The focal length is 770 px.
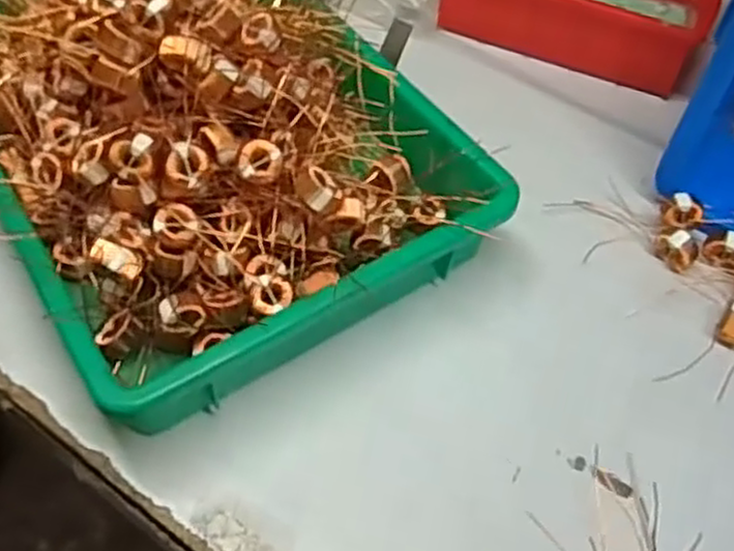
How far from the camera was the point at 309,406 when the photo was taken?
0.408 m

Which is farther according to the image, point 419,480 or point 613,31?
point 613,31

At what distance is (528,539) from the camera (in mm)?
372

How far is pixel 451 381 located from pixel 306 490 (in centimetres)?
9.9

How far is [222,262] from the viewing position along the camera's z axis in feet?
1.372

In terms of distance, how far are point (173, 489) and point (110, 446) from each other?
0.131ft

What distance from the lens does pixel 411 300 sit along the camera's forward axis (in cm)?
44.9

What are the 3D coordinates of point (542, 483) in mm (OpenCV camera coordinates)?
(89, 104, 390)

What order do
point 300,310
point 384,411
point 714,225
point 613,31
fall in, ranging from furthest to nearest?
point 613,31 → point 714,225 → point 384,411 → point 300,310

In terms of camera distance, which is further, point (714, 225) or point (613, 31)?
point (613, 31)

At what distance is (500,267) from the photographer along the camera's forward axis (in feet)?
1.535

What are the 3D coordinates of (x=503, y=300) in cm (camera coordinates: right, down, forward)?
(8.1, 1.5, 45.4)

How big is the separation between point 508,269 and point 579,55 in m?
0.197

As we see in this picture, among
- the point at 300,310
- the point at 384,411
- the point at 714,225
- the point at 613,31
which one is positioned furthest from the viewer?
the point at 613,31

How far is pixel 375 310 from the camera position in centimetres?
44.4

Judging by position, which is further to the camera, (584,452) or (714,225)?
(714,225)

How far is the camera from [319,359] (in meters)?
0.425

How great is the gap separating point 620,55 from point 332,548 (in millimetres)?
393

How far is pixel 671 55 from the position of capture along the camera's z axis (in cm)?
52.9

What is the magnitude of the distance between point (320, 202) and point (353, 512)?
0.153 m

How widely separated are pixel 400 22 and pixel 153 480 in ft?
1.287

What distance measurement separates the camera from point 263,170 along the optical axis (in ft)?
1.281

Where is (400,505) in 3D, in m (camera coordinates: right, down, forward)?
(0.016, 0.113, 0.382)
